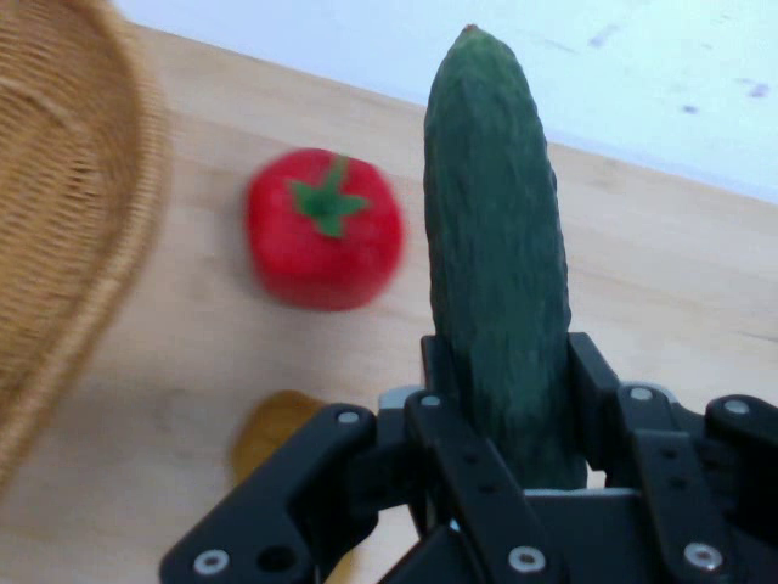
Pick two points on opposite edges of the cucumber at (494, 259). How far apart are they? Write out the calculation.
True size ≈ 3.4 cm
Edge pixels: (431, 265), (564, 253)
Size in the image = √((564 − 431)² + (265 − 253)²) = 134 px
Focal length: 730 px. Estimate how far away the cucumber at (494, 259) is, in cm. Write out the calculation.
Distance from the camera = focal length × true size / size in the image = 730 × 3.4 / 134 = 18.5 cm
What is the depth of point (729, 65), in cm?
43.7
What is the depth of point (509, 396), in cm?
17.0
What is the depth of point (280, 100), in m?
0.407
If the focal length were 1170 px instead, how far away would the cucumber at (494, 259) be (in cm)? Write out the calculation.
Distance from the camera = focal length × true size / size in the image = 1170 × 3.4 / 134 = 29.7 cm
